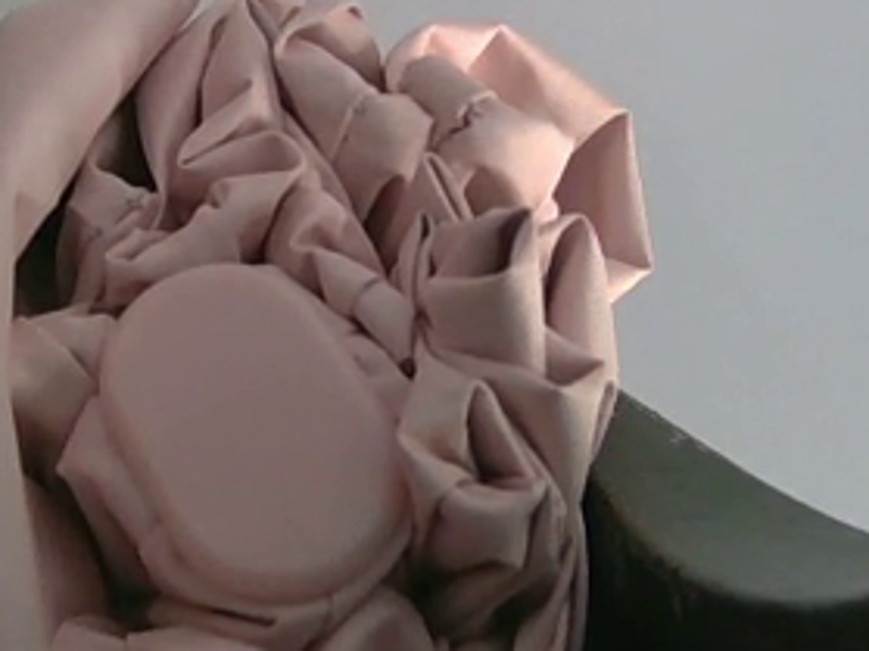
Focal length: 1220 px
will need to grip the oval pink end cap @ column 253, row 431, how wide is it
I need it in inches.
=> approx. 0.7 in
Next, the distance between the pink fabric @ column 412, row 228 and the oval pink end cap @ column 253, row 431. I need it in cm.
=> approx. 2.2 cm
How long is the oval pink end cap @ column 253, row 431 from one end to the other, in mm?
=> approx. 26 mm
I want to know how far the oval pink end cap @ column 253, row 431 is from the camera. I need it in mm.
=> approx. 88 mm
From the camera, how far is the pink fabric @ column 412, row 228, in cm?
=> approx. 9.9 cm
